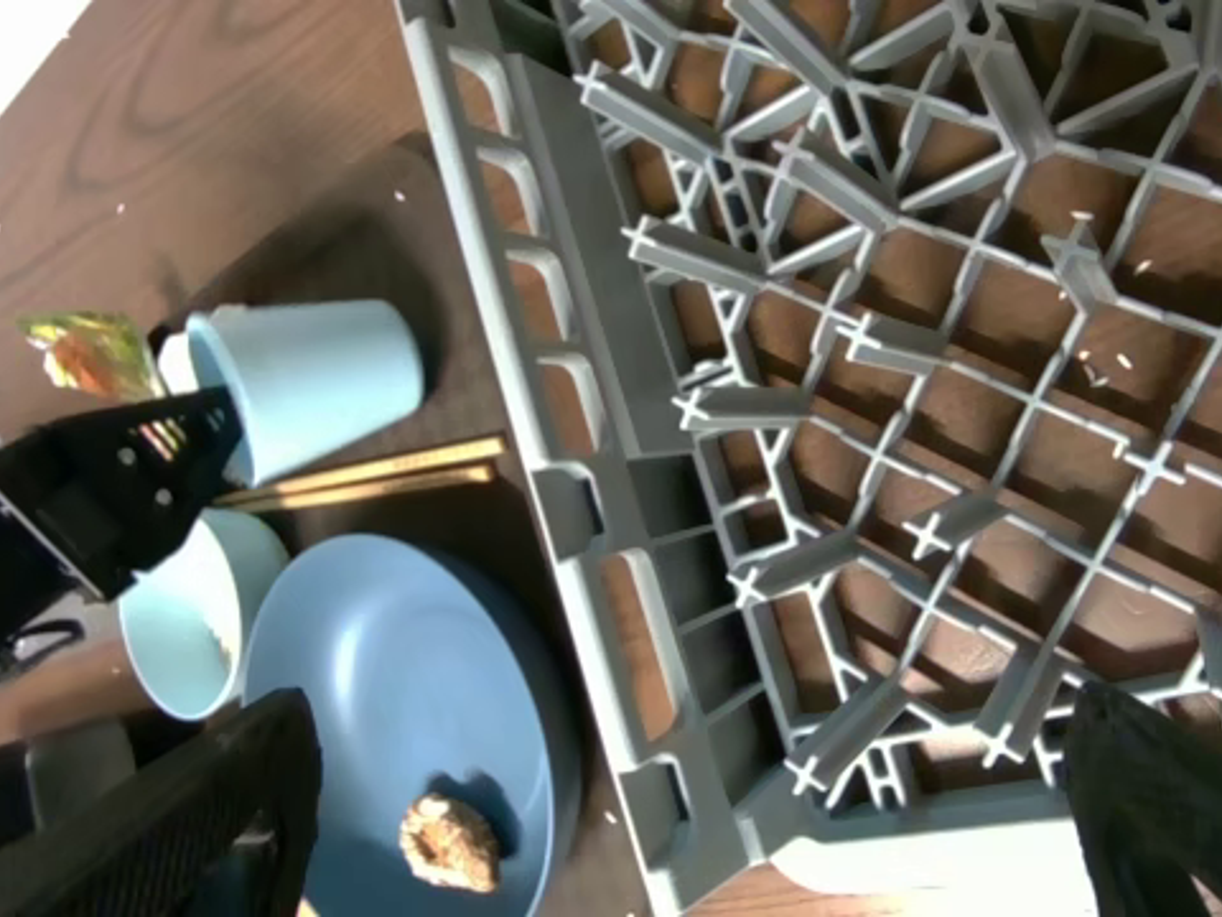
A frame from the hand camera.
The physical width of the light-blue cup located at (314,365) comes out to 83 mm.
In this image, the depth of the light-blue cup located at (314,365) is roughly 361 mm.
